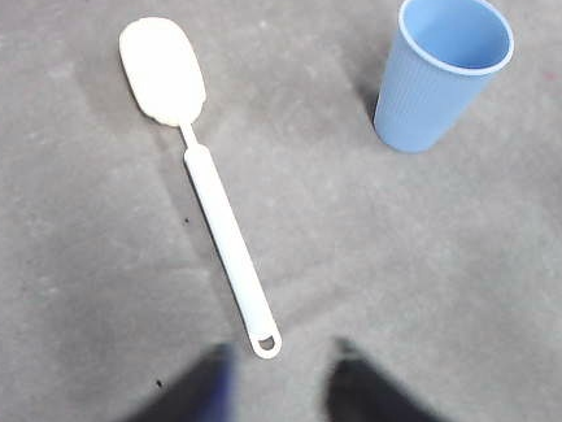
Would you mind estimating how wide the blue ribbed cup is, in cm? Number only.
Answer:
6.9
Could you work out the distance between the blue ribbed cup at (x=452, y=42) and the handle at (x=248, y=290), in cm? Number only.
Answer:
24.4
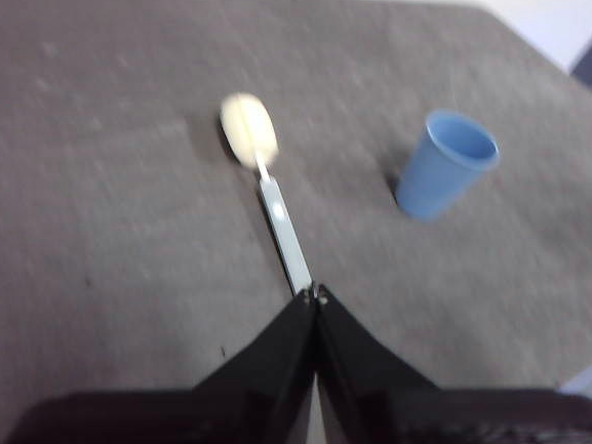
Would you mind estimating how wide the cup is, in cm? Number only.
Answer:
6.7
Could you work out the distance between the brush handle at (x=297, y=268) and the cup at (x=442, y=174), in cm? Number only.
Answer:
17.8
